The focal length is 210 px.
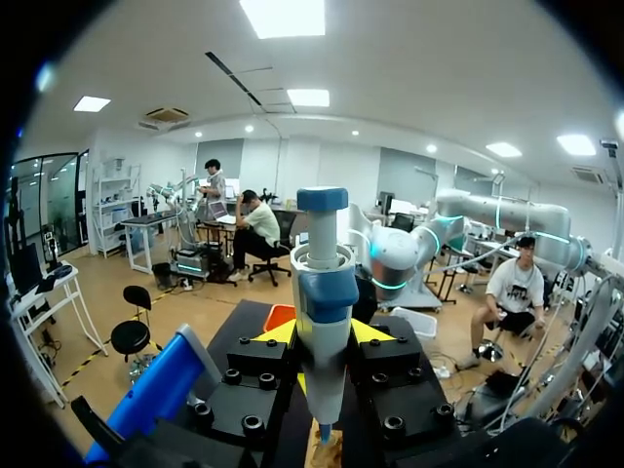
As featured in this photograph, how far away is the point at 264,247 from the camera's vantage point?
7.973 feet

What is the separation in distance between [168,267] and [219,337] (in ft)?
7.034

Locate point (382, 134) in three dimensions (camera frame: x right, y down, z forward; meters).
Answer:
(1.266, -2.262, 3.722)

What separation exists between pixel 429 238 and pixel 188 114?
14.067 ft

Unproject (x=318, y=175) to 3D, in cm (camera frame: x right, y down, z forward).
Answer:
(-7.7, -174.3, 507.9)

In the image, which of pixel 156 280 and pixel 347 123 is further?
pixel 347 123

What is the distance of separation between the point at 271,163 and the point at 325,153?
144.4 cm

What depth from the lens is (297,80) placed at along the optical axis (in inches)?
79.25

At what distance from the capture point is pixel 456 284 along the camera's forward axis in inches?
118.40

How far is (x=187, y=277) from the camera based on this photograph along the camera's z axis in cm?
227.8

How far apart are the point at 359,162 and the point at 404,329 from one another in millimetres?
4989

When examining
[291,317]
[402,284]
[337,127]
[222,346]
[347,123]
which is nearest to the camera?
[402,284]

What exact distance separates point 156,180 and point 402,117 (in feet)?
18.426

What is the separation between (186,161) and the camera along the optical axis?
4.886 m

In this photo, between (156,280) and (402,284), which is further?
(156,280)

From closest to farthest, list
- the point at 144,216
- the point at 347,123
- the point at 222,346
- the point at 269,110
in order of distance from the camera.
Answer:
the point at 222,346, the point at 144,216, the point at 269,110, the point at 347,123

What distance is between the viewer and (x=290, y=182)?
4.972m

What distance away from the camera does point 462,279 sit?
3241mm

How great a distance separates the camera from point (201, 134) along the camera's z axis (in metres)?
3.989

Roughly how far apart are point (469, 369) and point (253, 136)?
6155mm

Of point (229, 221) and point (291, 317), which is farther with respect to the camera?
point (229, 221)

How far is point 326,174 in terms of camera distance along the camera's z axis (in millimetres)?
5082

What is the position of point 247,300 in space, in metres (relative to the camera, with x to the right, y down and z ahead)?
(-0.304, 0.235, 0.789)
